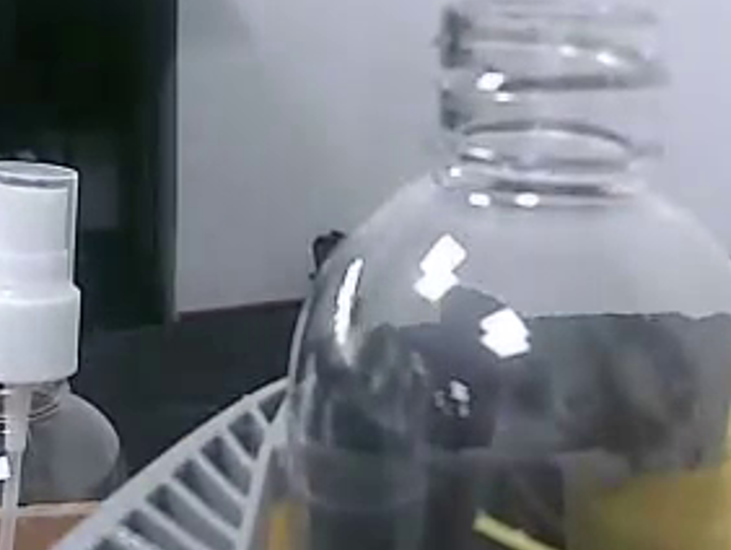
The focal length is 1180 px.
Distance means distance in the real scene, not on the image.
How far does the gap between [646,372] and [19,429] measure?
17.9 cm

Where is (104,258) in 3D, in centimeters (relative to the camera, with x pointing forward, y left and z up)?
(174.1, 37.2, 2.6)

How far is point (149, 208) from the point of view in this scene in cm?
175.0

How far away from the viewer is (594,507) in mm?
96

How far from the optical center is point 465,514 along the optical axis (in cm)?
9.7

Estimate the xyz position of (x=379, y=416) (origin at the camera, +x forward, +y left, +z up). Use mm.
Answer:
(100, -1, -12)

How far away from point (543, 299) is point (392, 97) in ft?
5.437

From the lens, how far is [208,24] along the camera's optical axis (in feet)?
5.616

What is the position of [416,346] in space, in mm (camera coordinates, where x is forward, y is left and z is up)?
(99, -4, -6)

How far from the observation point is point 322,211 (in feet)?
6.025

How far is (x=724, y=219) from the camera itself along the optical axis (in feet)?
3.218

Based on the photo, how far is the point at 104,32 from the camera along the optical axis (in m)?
1.652

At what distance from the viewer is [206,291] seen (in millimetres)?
1860

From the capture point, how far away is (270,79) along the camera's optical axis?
174.7 cm

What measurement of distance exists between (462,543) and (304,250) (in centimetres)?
176.1
